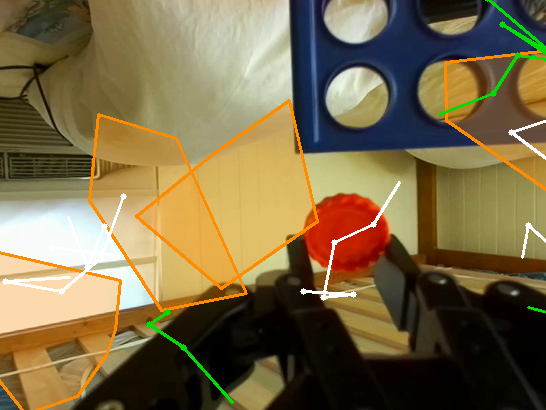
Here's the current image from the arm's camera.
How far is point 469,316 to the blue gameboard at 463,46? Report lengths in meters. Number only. 0.105
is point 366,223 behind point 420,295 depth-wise Yes
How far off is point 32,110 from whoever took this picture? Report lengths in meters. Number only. 1.101
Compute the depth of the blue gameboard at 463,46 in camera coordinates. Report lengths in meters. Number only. 0.156
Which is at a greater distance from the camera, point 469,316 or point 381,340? point 381,340
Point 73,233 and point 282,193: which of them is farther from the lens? point 282,193
